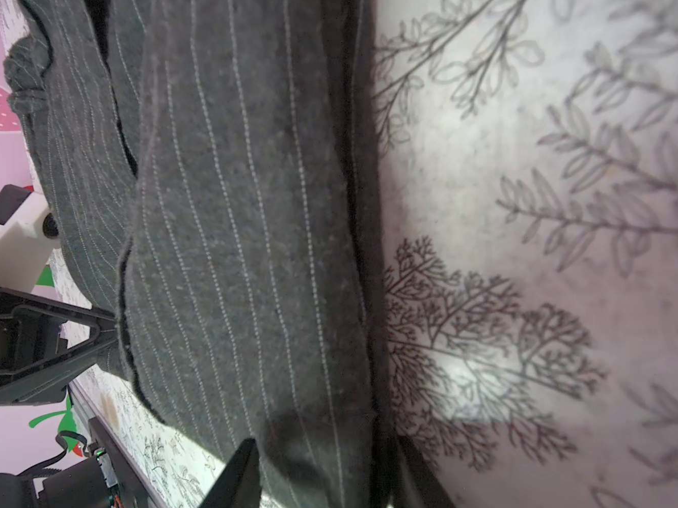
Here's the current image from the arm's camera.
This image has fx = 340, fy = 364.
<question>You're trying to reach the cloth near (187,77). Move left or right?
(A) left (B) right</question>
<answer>A</answer>
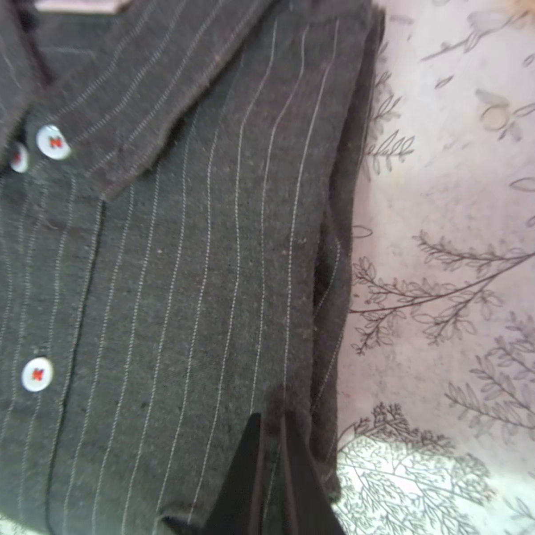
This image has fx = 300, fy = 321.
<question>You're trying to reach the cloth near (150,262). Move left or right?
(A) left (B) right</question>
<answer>A</answer>
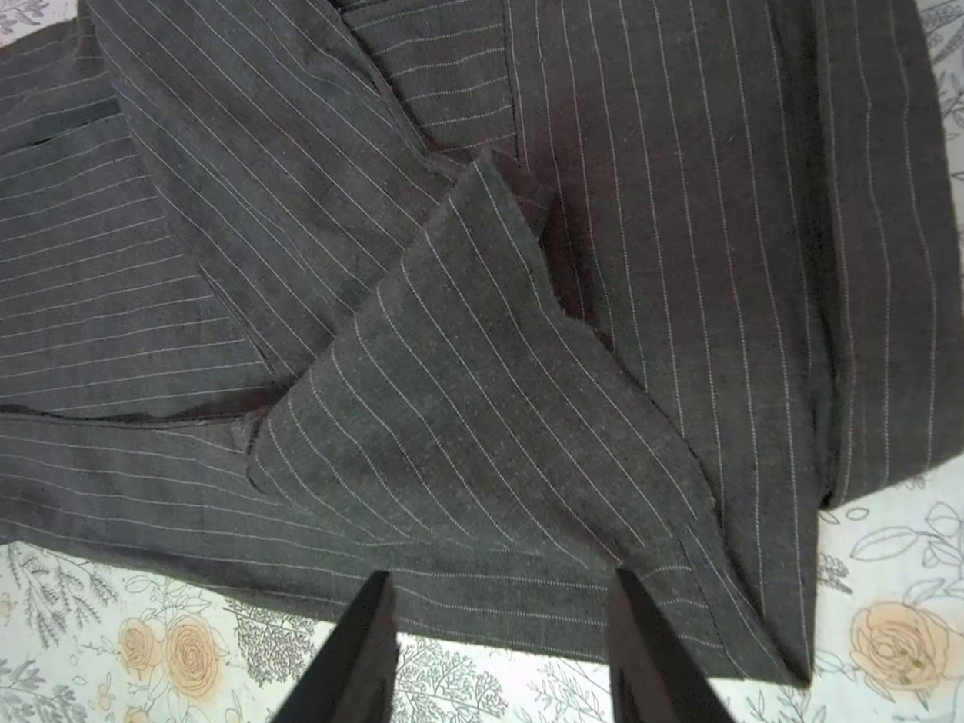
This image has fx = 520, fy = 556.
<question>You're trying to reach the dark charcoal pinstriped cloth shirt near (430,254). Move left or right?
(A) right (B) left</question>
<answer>B</answer>
